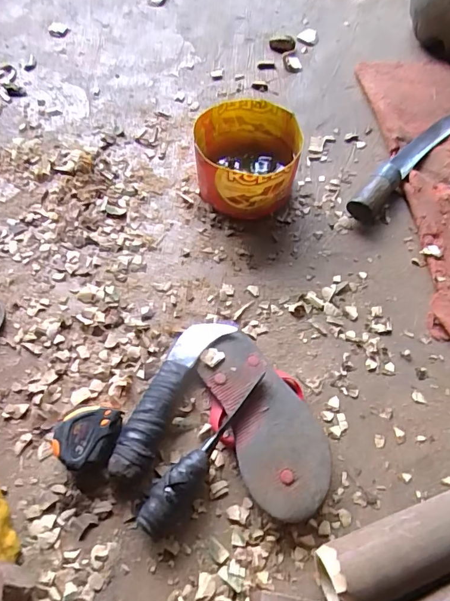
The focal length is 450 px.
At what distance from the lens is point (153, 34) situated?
37.26 inches

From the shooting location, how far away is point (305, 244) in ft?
2.126

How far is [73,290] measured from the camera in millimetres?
612

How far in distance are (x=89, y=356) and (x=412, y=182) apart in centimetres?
52.1

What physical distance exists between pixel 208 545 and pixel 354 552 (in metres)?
0.145

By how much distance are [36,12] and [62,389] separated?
89.4 cm

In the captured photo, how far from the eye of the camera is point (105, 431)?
0.488 m

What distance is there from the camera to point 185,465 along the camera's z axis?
47.2 centimetres

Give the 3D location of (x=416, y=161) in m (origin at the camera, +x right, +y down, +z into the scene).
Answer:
(0.293, -0.213, 0.688)

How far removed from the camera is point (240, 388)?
526mm

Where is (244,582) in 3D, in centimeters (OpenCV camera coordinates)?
(2.0, 27.5, 44.8)

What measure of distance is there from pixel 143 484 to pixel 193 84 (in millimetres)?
704

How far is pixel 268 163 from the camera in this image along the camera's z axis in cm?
74.5

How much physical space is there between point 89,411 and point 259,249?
0.313 metres

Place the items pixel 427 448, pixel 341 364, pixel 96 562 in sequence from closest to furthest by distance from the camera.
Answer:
pixel 96 562, pixel 427 448, pixel 341 364

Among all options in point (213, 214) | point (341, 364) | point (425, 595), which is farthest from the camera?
point (213, 214)

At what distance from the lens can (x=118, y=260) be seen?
2.094ft

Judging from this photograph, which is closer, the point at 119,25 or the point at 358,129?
the point at 358,129

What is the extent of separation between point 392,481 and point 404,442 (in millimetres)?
45

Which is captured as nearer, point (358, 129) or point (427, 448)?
point (427, 448)

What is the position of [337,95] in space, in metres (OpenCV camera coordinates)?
(0.197, -0.359, 0.787)

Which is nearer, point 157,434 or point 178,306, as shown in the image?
point 157,434

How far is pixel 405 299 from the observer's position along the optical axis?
0.594 m
